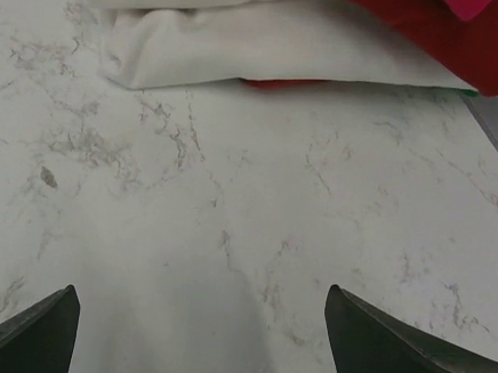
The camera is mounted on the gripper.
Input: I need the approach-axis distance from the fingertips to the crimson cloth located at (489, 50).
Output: Approximately 12.0 centimetres.
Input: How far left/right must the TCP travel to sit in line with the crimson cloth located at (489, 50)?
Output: Right by 13.5 centimetres.
